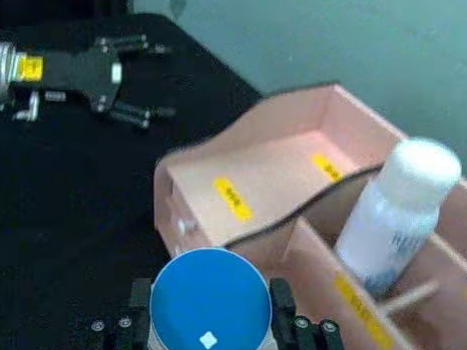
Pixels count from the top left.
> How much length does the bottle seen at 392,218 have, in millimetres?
I'd say 95 millimetres.
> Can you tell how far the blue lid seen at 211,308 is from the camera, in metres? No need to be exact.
Estimated at 0.15 metres.
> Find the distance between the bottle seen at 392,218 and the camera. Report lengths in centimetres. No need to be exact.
22 centimetres from the camera.
